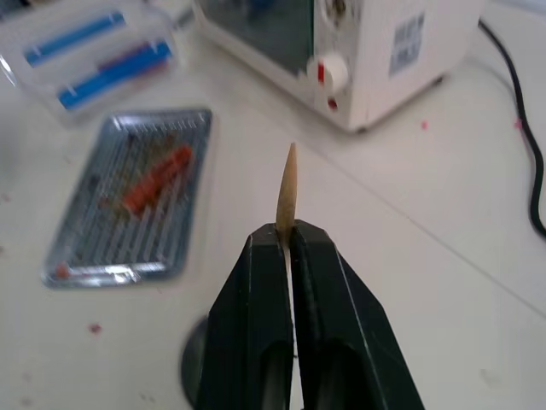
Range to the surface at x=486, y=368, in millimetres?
218

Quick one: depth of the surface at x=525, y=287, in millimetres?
250

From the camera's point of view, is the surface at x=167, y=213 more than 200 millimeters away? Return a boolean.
True

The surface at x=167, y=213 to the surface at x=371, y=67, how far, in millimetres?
233

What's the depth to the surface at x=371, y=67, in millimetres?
286

